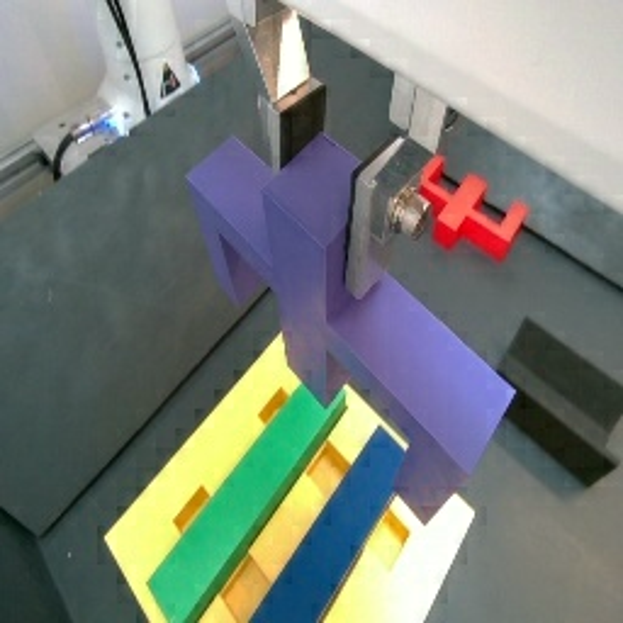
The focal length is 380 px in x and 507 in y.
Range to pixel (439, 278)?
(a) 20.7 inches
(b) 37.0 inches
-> (a) 20.7 inches
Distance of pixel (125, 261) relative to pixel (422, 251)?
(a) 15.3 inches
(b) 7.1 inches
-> (a) 15.3 inches
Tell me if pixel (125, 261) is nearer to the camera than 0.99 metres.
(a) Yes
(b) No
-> (a) Yes
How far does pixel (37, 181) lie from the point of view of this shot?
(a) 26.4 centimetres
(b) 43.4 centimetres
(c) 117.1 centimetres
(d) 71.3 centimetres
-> (d) 71.3 centimetres
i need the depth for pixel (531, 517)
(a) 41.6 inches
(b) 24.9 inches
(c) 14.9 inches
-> (c) 14.9 inches
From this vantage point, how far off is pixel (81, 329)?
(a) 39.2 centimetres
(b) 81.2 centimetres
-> (a) 39.2 centimetres
